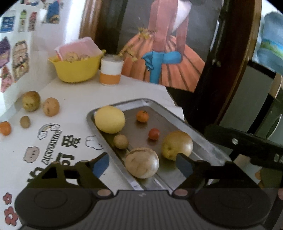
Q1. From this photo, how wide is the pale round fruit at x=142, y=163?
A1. 5.1 cm

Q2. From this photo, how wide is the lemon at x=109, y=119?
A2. 6.1 cm

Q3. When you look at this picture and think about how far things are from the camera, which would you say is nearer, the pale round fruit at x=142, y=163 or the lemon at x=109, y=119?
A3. The pale round fruit

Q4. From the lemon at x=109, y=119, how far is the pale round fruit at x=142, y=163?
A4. 10.3 cm

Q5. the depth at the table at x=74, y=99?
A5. 33.8 cm

